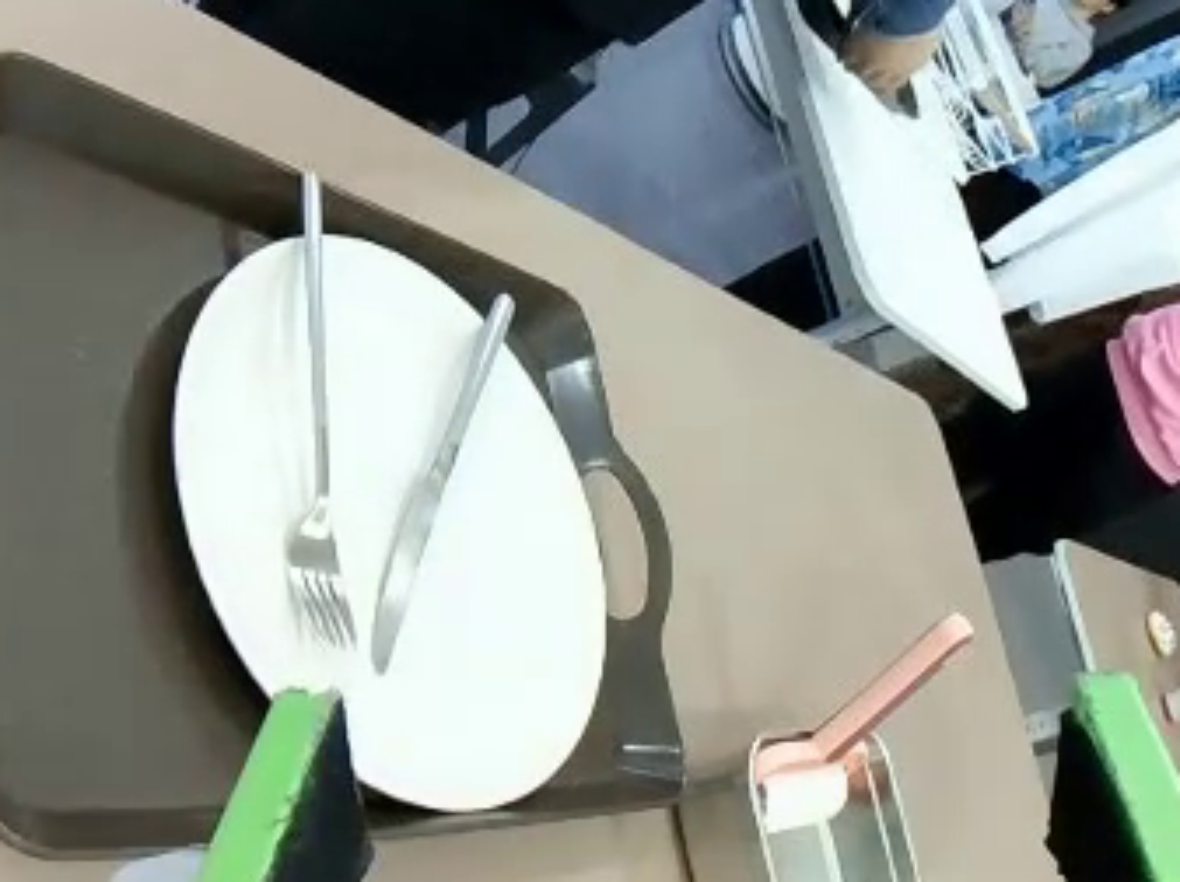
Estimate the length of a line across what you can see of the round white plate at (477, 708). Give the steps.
True size ≈ 25.1 cm
Edges: (254, 257), (524, 795)
Apparent size = sqrt((524 - 254)^2 + (795 - 257)^2) = 602 px
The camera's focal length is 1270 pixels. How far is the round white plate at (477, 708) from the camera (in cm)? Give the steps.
Depth = focal length * true size / apparent size = 1270 * 25.1 / 602 = 53.0 cm
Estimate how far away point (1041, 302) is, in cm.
224.8
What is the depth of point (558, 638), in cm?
58.6
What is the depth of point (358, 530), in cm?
51.1
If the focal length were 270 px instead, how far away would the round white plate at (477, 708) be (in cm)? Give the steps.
Depth = focal length * true size / apparent size = 270 * 25.1 / 602 = 11.3 cm
